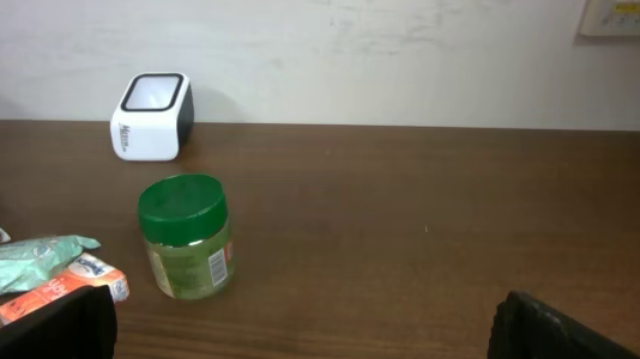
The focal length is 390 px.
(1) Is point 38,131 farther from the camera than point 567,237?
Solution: yes
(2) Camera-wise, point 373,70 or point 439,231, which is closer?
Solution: point 439,231
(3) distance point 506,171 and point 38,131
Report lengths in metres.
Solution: around 0.703 m
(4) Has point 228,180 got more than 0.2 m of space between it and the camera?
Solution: yes
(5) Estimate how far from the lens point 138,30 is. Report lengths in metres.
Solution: around 0.561 m
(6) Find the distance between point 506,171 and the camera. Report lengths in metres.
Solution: around 0.504 m
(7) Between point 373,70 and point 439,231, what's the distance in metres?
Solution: around 0.285 m
